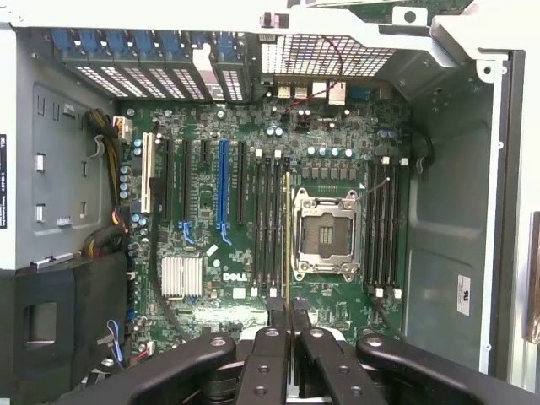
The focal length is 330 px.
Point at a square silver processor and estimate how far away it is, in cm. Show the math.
Position in the image: (326, 223)
Opposite edges: (325, 273), (327, 197)
Span in pixels = sqrt((327 - 325)^2 + (273 - 197)^2) = 76 px
Actual span ≈ 8.4 cm
Depth = focal length * actual span / span in pixels = 330 * 8.4 / 76 = 36.5 cm
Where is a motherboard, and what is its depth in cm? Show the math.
Position in the image: (265, 208)
Opposite edges: (130, 225), (406, 214)
Span in pixels = sqrt((406 - 130)^2 + (225 - 214)^2) = 276 px
Actual span ≈ 30.5 cm
Depth = focal length * actual span / span in pixels = 330 * 30.5 / 276 = 36.5 cm
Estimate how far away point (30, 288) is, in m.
0.232
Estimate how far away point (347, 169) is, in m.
0.369
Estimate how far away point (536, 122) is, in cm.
22.8
